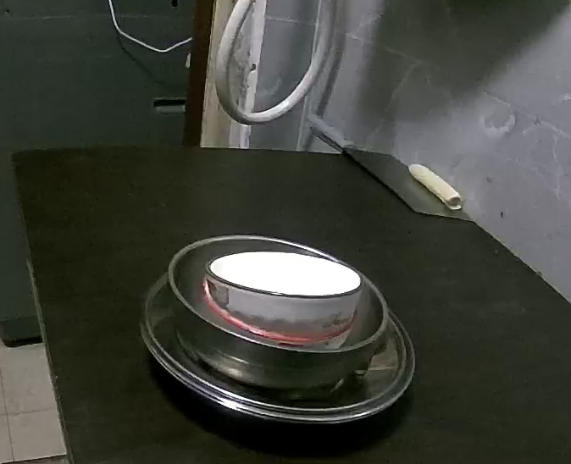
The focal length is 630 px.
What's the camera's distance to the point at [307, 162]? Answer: about 76.6cm
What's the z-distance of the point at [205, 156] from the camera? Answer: about 71.9cm
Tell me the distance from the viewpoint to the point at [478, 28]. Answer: about 68.9cm
